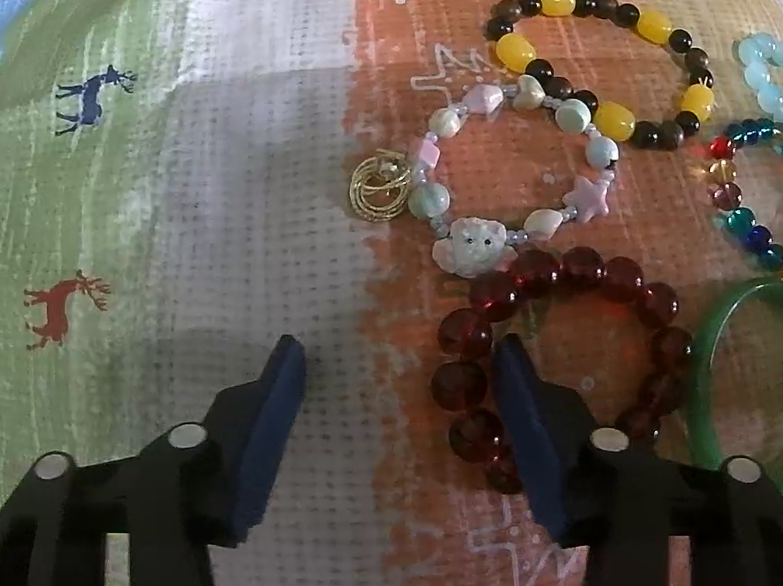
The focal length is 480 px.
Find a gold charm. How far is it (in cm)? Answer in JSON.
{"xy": [382, 177], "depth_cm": 13.8}
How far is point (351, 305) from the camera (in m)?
0.125
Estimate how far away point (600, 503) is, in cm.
6.2
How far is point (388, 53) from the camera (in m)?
0.156
